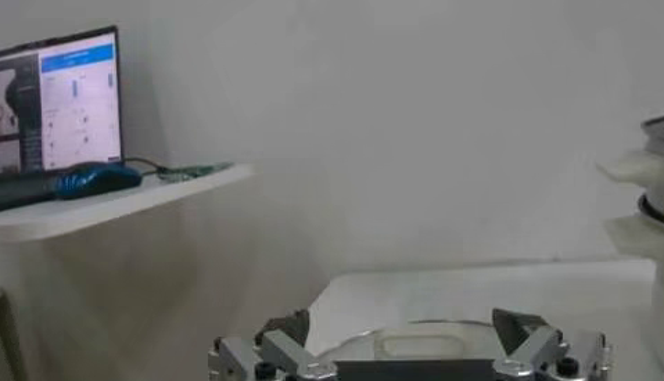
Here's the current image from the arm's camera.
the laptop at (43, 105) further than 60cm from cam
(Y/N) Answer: Y.
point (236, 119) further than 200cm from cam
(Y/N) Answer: N.
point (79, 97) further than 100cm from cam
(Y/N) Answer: N.
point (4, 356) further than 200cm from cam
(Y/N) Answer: N.
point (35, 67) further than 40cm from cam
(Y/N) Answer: Y.
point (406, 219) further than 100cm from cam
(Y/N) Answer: N.
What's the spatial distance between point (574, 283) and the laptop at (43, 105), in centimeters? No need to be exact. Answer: About 95cm.
